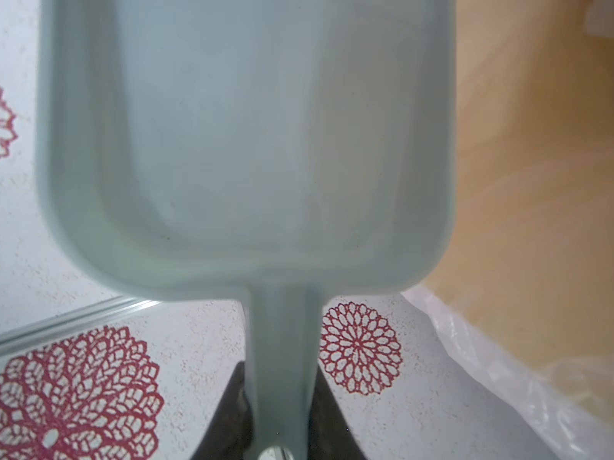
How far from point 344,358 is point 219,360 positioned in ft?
0.821

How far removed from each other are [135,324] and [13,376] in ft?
0.758

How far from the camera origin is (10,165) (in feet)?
0.928

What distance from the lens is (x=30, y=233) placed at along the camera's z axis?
0.349 metres

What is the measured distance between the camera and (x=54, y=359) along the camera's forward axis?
1.520ft

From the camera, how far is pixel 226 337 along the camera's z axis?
52.7cm

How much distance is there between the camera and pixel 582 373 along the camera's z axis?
0.322 feet

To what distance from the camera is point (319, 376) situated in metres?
0.086

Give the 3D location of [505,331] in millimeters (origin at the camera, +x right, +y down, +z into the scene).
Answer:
(82, 40, 120)

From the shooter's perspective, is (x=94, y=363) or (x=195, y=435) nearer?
(x=195, y=435)

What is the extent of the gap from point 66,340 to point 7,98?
46.4 centimetres

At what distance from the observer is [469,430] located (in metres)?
0.484

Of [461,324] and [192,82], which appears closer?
[192,82]

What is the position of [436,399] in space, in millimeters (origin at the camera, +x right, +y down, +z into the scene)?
(233, 291, 507)

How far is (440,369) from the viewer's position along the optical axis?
0.537m

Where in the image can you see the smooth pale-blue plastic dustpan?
(249, 139)

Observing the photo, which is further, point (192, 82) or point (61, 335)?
point (61, 335)

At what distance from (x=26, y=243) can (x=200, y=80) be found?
0.499 meters
